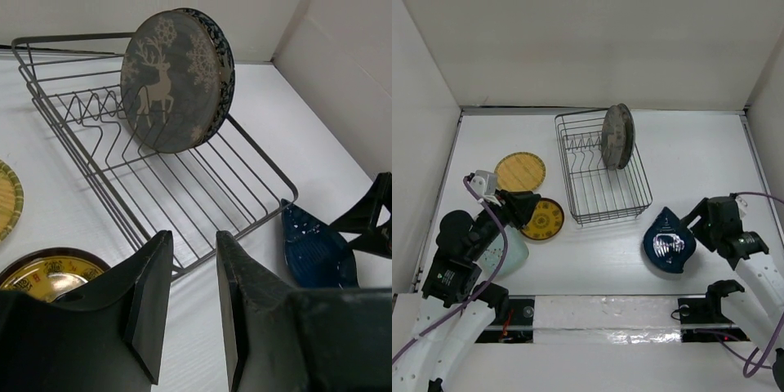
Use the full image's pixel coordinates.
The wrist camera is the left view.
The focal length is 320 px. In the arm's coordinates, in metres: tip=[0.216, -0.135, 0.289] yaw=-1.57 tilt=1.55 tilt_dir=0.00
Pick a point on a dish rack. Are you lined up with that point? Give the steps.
Dish rack: pixel (187, 192)
Spot straight below the gripper: (109, 359)
Error right in the picture ≈ 0.082 m
Error up in the picture ≈ 0.267 m
Picture right, in the arm's axes = (cos(yaw), sin(yaw)) = (cos(-1.57), sin(-1.57)) = (0.001, -1.000)
Picture up, in the arm's axes = (-sin(yaw), cos(yaw)) = (1.000, 0.001)
Move = error right * picture right + error up * picture up = 0.082 * (0.001, -1.000) + 0.267 * (1.000, 0.001) = (0.267, -0.082) m
Target = tip + move = (0.216, -0.135) + (0.267, -0.082) = (0.483, -0.217) m
Distance to move = sqrt(0.267^2 + (-0.082)^2) = 0.279 m
Lined up (within 0.02 m)? 0.279 >= 0.02, so no
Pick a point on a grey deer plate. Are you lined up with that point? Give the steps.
Grey deer plate: pixel (166, 82)
Spot straight below the gripper: (109, 359)
Error right in the picture ≈ 0.004 m
Error up in the picture ≈ 0.376 m
Picture right, in the arm's axes = (cos(yaw), sin(yaw)) = (cos(-1.57), sin(-1.57)) = (0.001, -1.000)
Picture up, in the arm's axes = (-sin(yaw), cos(yaw)) = (1.000, 0.001)
Move = error right * picture right + error up * picture up = 0.004 * (0.001, -1.000) + 0.376 * (1.000, 0.001) = (0.376, -0.004) m
Target = tip + move = (0.216, -0.135) + (0.376, -0.004) = (0.592, -0.139) m
Distance to move = sqrt(0.376^2 + (-0.004)^2) = 0.376 m
Lined up (within 0.02 m)? 0.376 >= 0.02, so no
